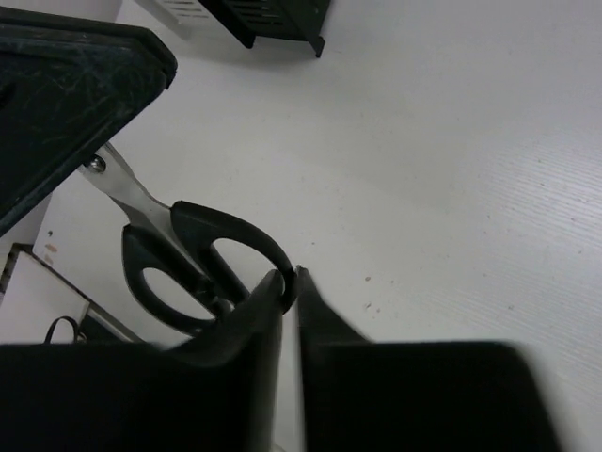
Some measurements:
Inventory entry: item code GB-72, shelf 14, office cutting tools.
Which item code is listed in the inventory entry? The listed item code is GB-72.
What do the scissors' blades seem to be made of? Shiny metal, probably steel
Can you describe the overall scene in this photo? A pair of scissors with black handles lies over a pale, plain surface, with its blades partly hidden by a dark object at the upper left. Blurry dark gripper fingers reach in from the bottom edge near the handles. Other dark and white items are partly visible along the top and left edges.
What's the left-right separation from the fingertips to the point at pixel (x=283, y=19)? Left 0.013 m
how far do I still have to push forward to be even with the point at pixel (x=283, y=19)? 0.329 m
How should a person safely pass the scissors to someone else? Hold them by the closed blades and offer the handles first.
